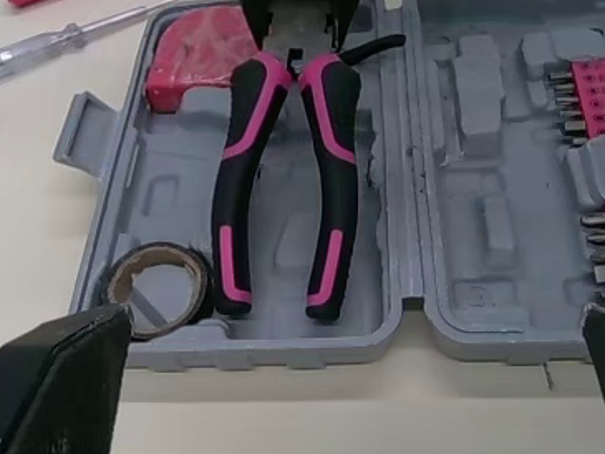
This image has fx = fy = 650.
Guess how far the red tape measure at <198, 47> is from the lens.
~12.3 inches
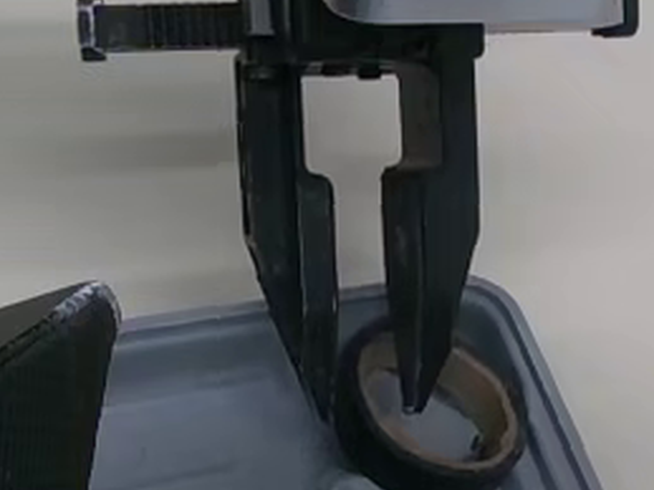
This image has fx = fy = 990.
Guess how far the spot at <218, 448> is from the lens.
~8.6 inches
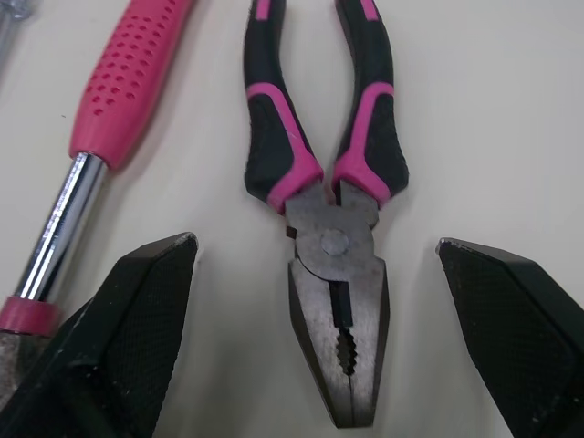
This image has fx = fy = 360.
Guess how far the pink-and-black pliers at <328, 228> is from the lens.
~3.8 inches
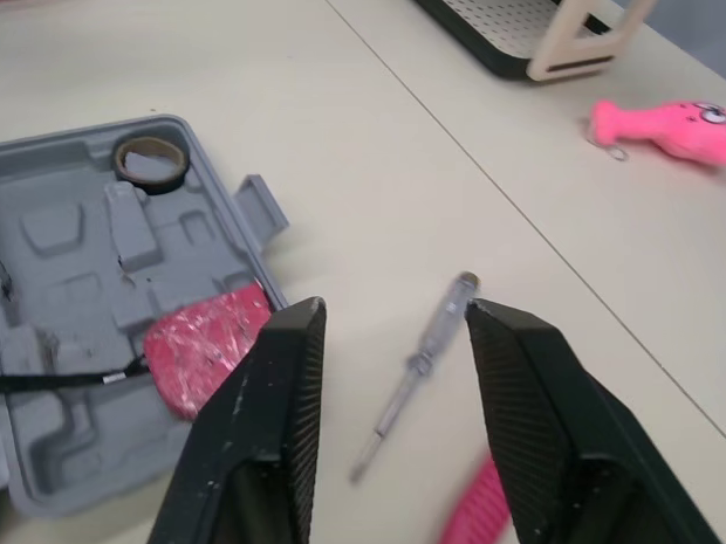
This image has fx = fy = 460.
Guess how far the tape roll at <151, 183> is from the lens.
~9.9 inches
